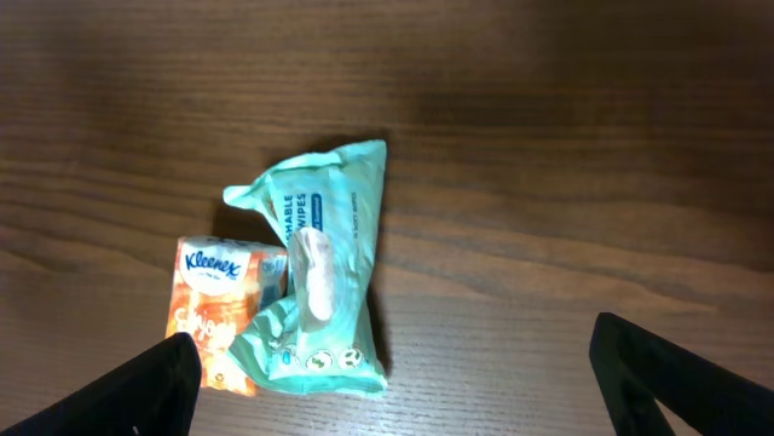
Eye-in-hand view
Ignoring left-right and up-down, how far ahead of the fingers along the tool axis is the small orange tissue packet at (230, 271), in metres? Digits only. 0.088
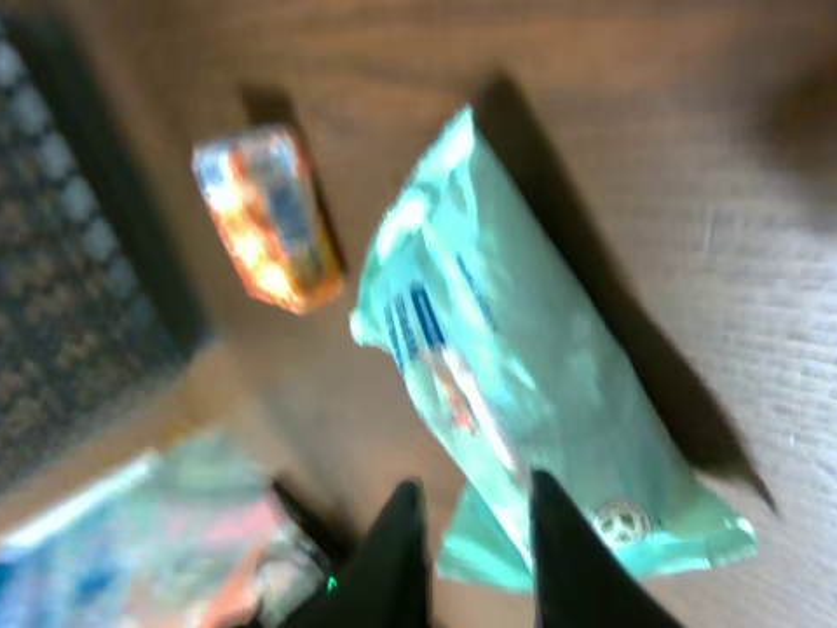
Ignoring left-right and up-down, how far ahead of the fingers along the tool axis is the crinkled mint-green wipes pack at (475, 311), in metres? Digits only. 0.051
